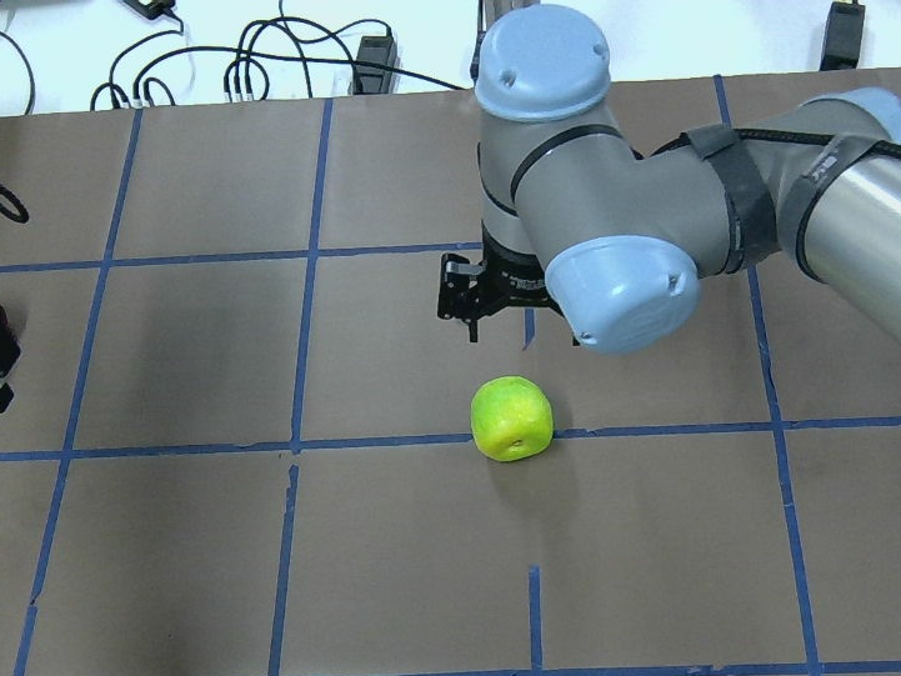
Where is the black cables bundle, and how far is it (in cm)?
(244, 63), 118.9 cm
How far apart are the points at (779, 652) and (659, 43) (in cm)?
86.1
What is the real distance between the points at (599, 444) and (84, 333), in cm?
58.2
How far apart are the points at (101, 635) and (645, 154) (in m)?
0.78
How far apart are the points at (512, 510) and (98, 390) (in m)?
0.47
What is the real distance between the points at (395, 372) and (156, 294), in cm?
30.1
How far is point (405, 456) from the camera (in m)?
0.88
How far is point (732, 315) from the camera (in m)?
0.93
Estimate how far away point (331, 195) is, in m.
1.03
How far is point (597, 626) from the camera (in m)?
0.80
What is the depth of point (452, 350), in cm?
93.2
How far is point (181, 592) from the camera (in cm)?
83.5
